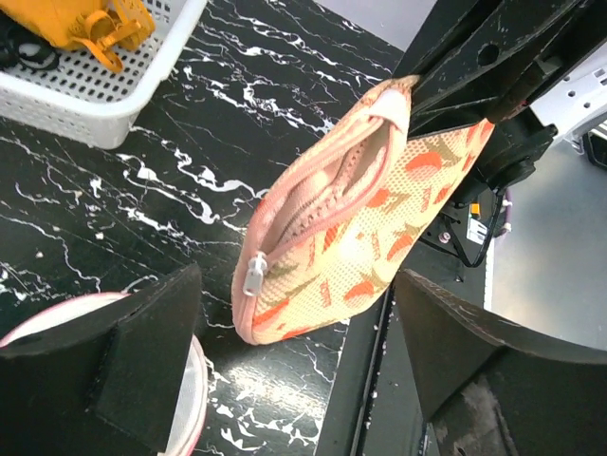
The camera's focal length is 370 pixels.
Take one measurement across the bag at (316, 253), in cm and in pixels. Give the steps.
True size ≈ 13.7 cm
Opposite edges: (254, 343), (408, 123)
Apparent size = √((408 − 254)² + (343 − 123)²) = 269 px
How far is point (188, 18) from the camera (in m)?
0.345
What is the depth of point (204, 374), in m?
0.310
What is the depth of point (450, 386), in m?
0.096
